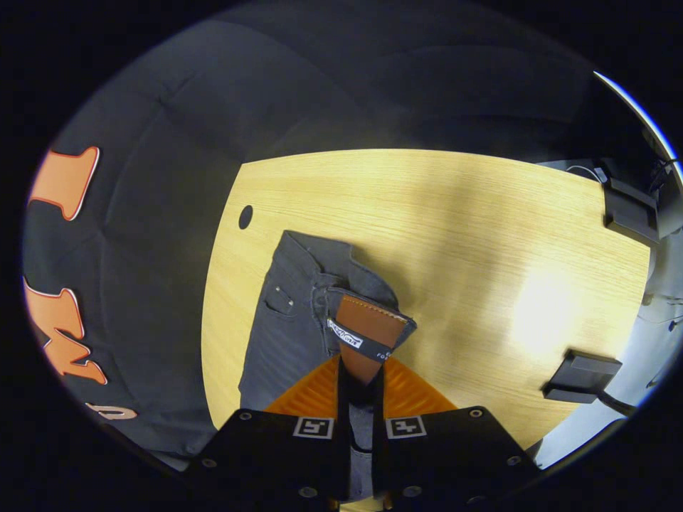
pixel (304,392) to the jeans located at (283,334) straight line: 211 mm
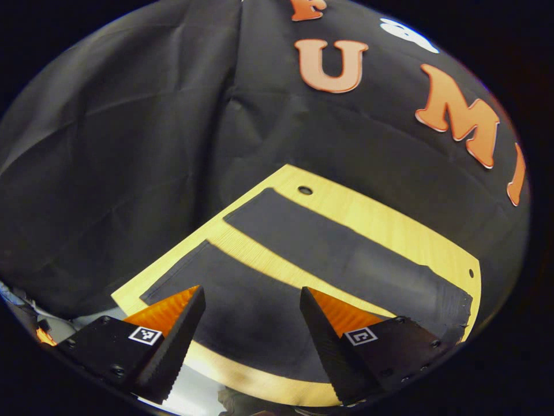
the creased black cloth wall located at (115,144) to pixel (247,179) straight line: 680 mm
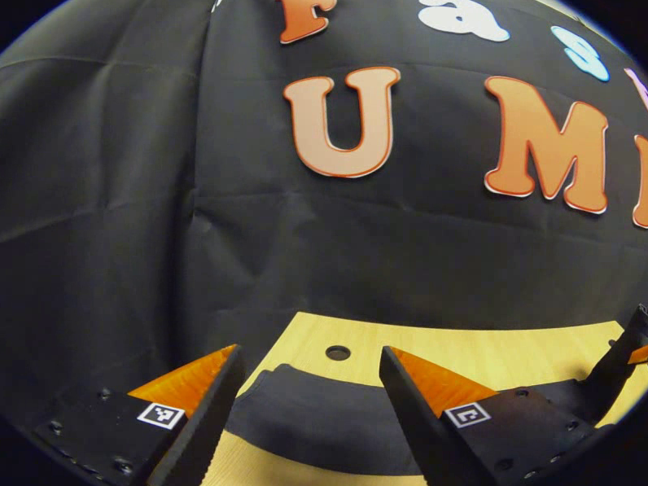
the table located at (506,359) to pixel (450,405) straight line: 586 mm
